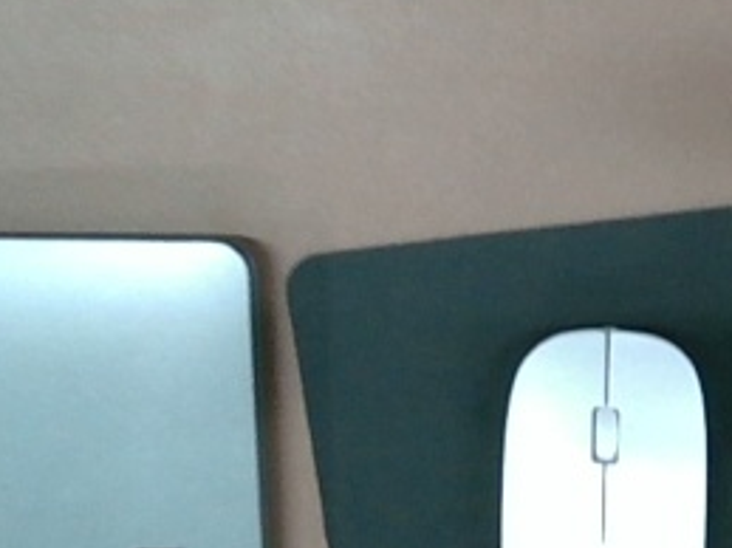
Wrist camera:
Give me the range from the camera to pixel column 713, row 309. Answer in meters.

0.309 m

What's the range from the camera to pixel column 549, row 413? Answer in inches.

12.2 in

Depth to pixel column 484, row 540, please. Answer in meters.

0.340 m

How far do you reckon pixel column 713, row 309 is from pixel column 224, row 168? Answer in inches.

5.9 in

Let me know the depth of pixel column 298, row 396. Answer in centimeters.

34.5 cm

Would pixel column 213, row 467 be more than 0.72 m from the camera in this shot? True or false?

False

